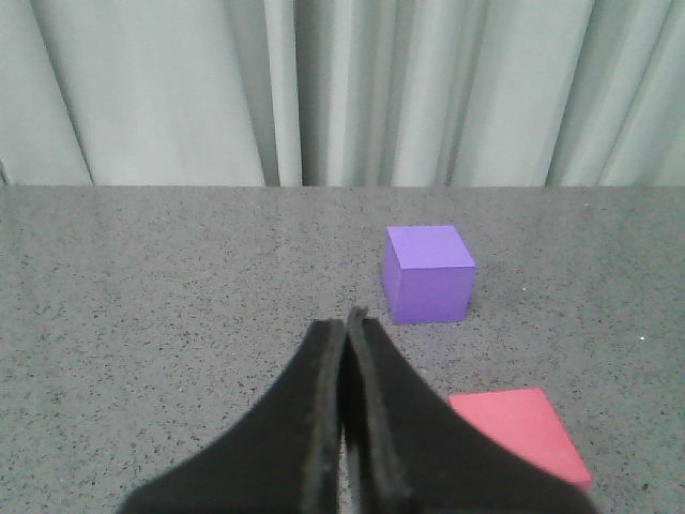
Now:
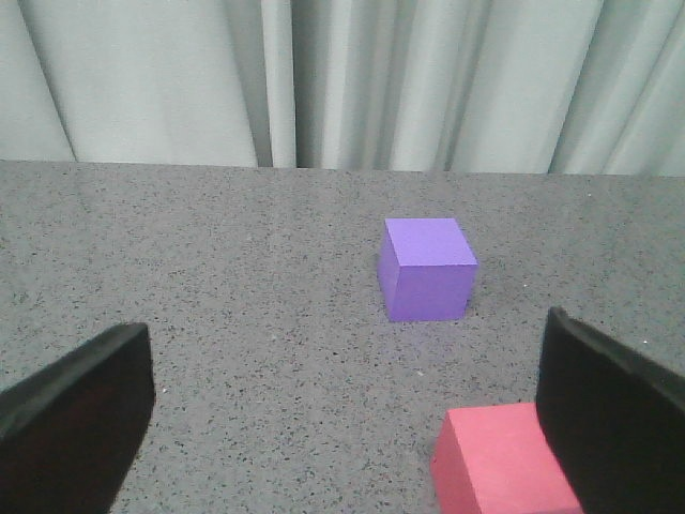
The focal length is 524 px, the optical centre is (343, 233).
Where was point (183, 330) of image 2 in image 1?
[197, 335]
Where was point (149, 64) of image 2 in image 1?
[162, 91]
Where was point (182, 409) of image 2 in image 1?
[197, 407]
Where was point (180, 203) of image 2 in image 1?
[192, 221]
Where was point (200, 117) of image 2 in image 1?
[211, 139]
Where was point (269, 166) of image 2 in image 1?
[276, 184]
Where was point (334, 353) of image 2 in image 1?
hidden
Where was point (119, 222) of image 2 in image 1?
[135, 238]
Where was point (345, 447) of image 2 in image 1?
hidden
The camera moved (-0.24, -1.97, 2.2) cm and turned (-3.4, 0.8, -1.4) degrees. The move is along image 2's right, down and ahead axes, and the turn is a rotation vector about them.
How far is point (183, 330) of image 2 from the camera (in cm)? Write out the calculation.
Same point in image 1: (197, 335)
Lens distortion: small
With the camera's turn undone = (197, 335) rotated by (3.4, -0.8, 1.4) degrees = (188, 300)
Shift in y = 300 - 330 = -30 px
Pixels from centre = 300 - 233 = 67 px
Depth = (focal length * move down - pixels from centre * move ahead) / shift = (524 * (-1.97) - 67 * 2.2) / (-30) = (-1032.28 - 147.4) / (-30) = -1179.68 / (-30) = 39.3 cm
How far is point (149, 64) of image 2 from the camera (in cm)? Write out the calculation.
Same point in image 1: (162, 91)
Lens distortion: small
With the camera's turn undone = (162, 91) rotated by (3.4, -0.8, 1.4) degrees = (154, 52)
Shift in y = 52 - 64 = -12 px
Pixels from centre = 52 - 233 = -181 px
Depth = (focal length * move down - pixels from centre * move ahead) / shift = (524 * (-1.97) - (-181) * 2.2) / (-12) = (-1032.28 - (-398.2)) / (-12) = -634.08 / (-12) = 52.8 cm
